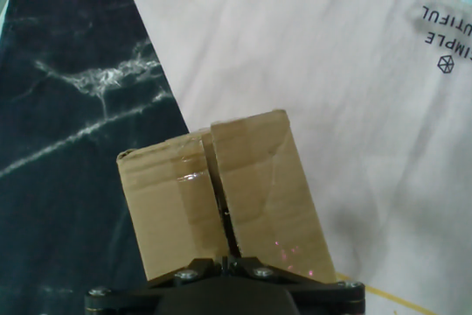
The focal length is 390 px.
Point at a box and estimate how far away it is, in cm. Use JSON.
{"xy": [223, 171], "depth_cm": 21.4}
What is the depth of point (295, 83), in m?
0.385
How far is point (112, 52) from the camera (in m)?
0.394
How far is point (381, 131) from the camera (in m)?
0.380
